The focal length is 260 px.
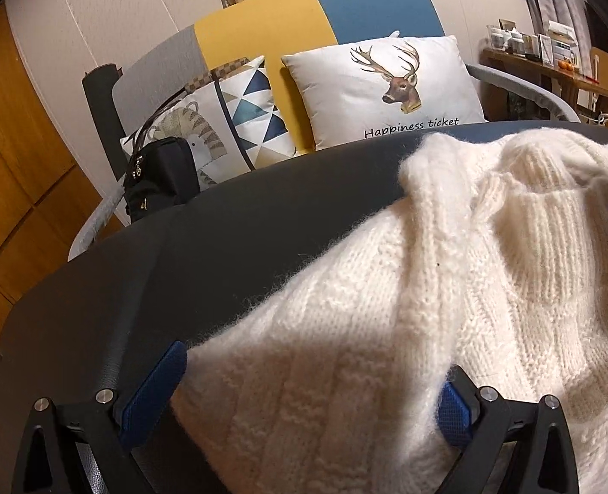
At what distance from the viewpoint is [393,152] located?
0.811 feet

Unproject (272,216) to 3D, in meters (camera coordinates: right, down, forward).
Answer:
(-0.027, -0.027, 0.226)

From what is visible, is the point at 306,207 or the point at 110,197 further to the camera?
the point at 110,197

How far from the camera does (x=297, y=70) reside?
1.896ft

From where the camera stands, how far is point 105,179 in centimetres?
105.1

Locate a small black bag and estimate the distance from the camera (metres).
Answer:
(160, 175), 0.554 metres

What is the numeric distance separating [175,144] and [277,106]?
0.982 ft

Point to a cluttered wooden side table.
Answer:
[555, 72]

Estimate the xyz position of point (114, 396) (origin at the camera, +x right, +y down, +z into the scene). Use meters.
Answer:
(-0.057, 0.044, 0.055)

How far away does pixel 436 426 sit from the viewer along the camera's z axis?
2.56 inches

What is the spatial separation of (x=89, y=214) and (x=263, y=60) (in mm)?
1119

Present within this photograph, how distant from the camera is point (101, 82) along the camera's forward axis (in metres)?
0.646

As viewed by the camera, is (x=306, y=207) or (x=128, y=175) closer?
(x=306, y=207)

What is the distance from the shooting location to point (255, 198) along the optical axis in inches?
10.07

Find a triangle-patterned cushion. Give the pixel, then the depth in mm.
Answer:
(251, 102), 578 mm

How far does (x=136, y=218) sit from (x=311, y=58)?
0.647m

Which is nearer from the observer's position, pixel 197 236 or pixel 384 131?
pixel 197 236

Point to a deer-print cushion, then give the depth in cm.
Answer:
(383,93), 54.5 cm

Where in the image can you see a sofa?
[332, 16]

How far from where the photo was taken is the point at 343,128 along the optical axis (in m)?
0.603

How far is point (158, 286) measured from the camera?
212 millimetres

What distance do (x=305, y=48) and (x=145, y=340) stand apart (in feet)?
2.536
